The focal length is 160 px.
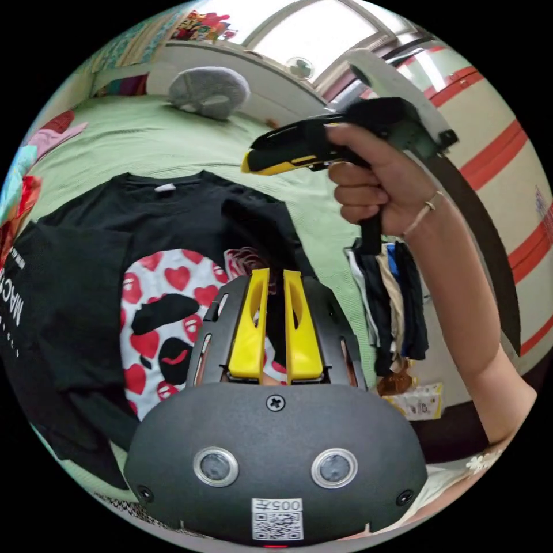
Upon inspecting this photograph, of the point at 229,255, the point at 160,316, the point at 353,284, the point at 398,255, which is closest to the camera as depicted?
the point at 160,316

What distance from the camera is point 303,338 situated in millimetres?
76

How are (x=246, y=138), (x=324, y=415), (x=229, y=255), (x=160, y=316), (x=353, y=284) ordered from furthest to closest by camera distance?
(x=246, y=138) > (x=353, y=284) > (x=229, y=255) > (x=160, y=316) > (x=324, y=415)

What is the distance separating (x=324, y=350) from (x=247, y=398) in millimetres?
40

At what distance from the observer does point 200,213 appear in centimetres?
26.5

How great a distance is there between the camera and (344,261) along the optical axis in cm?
46.6

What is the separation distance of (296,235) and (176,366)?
13.79 inches

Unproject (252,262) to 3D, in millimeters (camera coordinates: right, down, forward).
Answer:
(-46, -33, 294)

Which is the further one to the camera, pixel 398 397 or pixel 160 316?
pixel 398 397

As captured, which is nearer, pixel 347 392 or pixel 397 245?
pixel 347 392

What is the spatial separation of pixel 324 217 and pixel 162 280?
1.695 feet

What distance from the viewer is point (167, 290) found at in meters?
0.191

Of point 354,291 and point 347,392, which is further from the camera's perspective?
point 354,291

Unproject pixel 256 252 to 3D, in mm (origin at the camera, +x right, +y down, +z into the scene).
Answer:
(-41, -56, 307)

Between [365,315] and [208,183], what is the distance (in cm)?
53.0

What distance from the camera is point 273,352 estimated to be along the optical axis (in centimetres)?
24.5

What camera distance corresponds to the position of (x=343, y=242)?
1.690 feet

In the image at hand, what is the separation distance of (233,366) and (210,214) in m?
0.291

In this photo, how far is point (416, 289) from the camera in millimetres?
311

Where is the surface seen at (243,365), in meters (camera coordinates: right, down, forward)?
(-0.015, 0.037, 0.065)

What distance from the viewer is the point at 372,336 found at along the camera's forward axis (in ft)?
1.293

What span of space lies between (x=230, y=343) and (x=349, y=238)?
603 mm

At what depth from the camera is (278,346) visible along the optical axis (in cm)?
25.3
